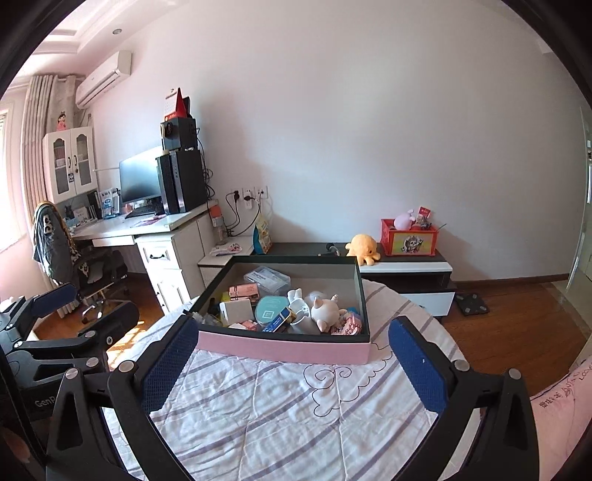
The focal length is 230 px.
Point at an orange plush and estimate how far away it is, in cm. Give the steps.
Pixel: (363, 247)
Opposite edges: (352, 238), (376, 262)
Size in the image = √((376 − 352)² + (262 − 238)²) = 34 px
True size ≈ 18.7 cm
Depth = focal length × true size ÷ size in the image = 230 × 18.7 ÷ 34 = 126.5 cm
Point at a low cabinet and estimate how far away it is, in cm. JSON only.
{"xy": [407, 265], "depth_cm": 114.2}
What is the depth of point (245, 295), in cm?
40.2
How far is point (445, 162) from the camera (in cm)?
114.7
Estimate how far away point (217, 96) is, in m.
1.210
